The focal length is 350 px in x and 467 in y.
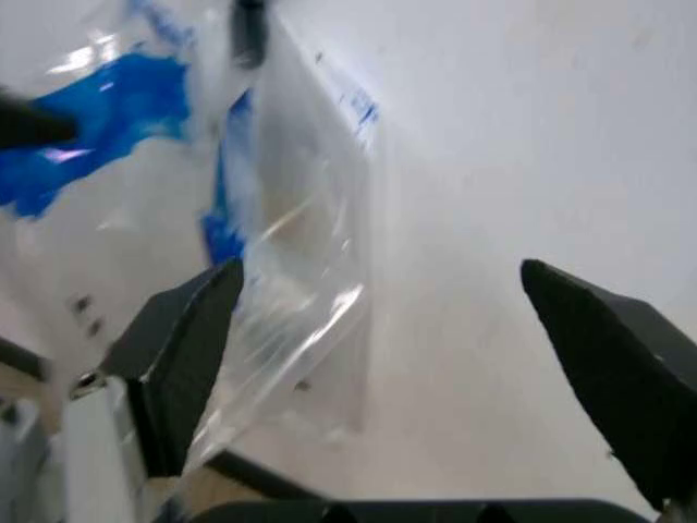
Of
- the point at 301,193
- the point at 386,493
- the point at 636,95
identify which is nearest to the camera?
the point at 636,95

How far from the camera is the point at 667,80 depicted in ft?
0.937

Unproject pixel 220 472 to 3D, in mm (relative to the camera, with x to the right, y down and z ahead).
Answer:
(-223, 285, 646)

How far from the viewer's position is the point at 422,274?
402 millimetres

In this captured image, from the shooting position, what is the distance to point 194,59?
351mm

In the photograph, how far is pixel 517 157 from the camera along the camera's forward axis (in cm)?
33.6

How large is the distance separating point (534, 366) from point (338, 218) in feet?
0.842

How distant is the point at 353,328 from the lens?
45.4cm

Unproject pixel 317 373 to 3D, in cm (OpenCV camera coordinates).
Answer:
(-3.5, 11.3, 49.5)

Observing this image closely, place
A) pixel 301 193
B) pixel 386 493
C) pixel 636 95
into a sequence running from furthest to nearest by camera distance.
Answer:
pixel 386 493 > pixel 301 193 > pixel 636 95

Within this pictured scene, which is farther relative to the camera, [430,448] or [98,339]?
[98,339]

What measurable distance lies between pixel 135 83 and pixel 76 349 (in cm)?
65.5

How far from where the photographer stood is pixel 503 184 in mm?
347

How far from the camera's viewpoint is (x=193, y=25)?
1.261 ft

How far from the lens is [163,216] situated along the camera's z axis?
39.8 centimetres

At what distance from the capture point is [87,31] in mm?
435

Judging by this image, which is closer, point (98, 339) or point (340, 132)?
point (340, 132)

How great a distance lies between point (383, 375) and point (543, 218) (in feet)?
0.772

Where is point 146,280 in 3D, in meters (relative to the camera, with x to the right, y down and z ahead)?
(-0.303, 0.019, 0.548)

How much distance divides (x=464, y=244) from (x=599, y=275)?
131 millimetres

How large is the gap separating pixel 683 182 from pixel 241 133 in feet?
1.359

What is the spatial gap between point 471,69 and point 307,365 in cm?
29.7
